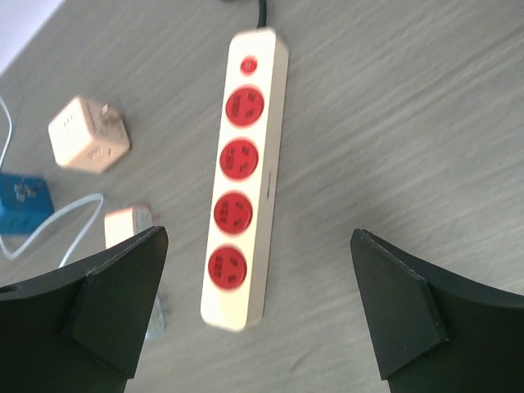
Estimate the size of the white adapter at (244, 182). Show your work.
Physical size ≈ 24.9 cm
Endpoints: (229, 330), (261, 28)
Apparent size = √((261 − 229)² + (330 − 28)²) = 304 px
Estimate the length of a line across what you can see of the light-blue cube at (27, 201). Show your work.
Physical size ≈ 7.8 cm
Endpoints: (27, 176), (27, 234)
Apparent size = 234 − 176 = 58 px
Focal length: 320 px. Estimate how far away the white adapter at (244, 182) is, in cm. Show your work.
Distance from the camera = focal length × physical size ÷ apparent size = 320 × 24.9 ÷ 304 = 26.2 cm
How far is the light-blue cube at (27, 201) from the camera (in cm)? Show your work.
Distance from the camera = focal length × physical size ÷ apparent size = 320 × 7.8 ÷ 58 = 43.0 cm
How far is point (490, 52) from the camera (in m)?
0.218
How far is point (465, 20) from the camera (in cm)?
22.6
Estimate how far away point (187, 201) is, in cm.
32.5
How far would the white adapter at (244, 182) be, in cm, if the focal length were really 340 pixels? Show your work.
Distance from the camera = focal length × physical size ÷ apparent size = 340 × 24.9 ÷ 304 = 27.8 cm
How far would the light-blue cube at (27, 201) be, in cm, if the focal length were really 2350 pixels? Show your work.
Distance from the camera = focal length × physical size ÷ apparent size = 2350 × 7.8 ÷ 58 = 316.0 cm
